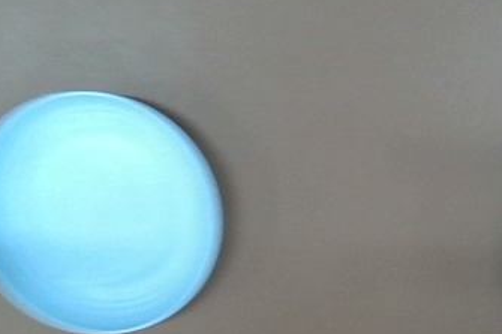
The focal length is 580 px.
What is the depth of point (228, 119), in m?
0.466
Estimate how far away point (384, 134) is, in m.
0.472
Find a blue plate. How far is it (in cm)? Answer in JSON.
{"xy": [93, 202], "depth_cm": 47.6}
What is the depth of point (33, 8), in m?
0.445
